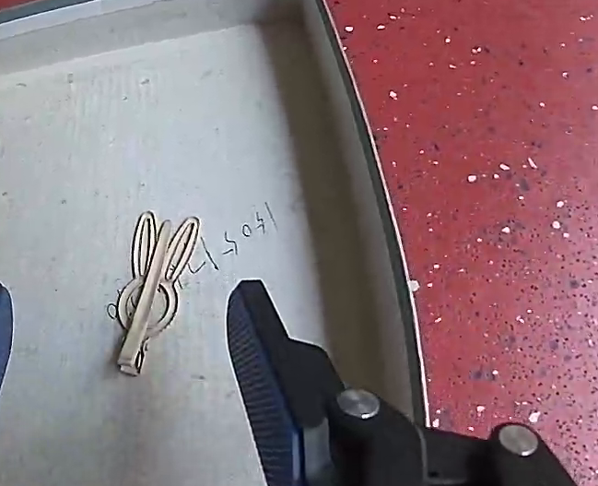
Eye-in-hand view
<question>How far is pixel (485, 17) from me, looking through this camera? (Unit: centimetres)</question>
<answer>23.0 cm.</answer>
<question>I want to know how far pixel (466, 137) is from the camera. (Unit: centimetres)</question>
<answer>20.6 cm.</answer>
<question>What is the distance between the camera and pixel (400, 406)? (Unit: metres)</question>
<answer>0.146 m.</answer>
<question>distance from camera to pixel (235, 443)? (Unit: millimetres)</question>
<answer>160 mm.</answer>
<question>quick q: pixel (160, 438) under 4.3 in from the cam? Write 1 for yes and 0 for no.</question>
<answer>0</answer>
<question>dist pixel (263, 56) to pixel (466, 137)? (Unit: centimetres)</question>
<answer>8.8 cm.</answer>
